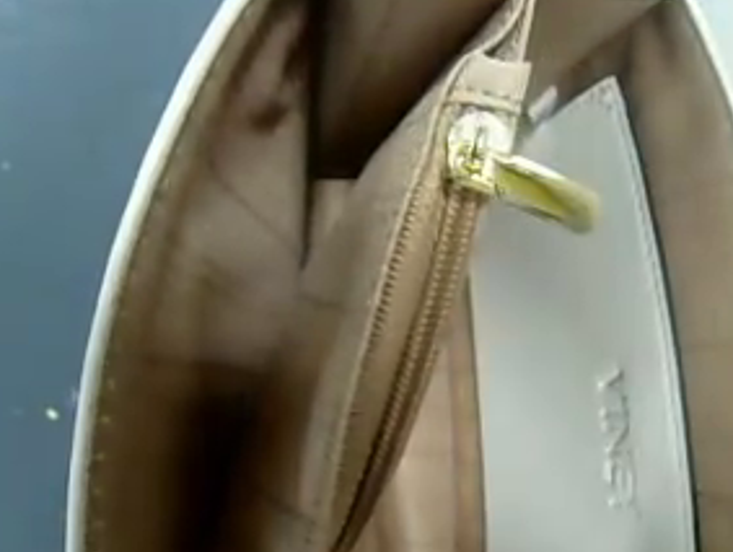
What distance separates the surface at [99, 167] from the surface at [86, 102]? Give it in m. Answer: 0.032 m
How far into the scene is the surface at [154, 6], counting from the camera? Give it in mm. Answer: 205 mm
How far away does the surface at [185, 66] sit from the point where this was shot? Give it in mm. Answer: 199 mm
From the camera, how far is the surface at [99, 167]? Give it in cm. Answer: 18.2 cm
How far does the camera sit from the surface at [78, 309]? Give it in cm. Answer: 16.8 cm
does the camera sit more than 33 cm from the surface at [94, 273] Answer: Nope
